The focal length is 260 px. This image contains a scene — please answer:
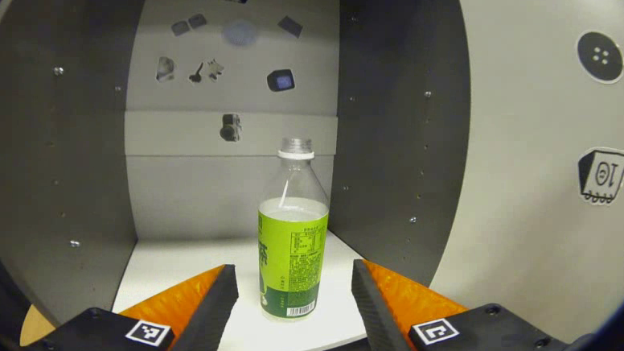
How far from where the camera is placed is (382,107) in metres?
0.34

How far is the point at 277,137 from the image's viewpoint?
1.352 feet

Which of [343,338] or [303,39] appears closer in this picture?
[343,338]

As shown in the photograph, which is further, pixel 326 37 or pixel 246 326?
pixel 326 37

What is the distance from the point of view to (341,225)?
45.1 cm

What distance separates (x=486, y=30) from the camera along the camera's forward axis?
158 mm

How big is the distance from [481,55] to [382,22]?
0.646ft

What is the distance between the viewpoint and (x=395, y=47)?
0.971 ft

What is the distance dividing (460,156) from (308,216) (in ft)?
0.53

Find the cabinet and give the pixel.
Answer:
[47,122]

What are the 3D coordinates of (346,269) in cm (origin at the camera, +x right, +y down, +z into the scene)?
(5.3, 15.9, 35.9)

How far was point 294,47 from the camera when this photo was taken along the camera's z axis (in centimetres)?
39.4

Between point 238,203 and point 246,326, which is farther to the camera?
point 238,203

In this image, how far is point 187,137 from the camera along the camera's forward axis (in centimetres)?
35.5

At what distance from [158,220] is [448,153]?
427 millimetres

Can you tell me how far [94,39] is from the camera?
0.15 m

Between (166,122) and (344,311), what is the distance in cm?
38.0

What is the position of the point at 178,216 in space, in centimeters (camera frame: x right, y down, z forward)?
(-21.6, 8.1, 37.8)

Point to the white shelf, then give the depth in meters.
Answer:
(166, 275), 0.282 meters
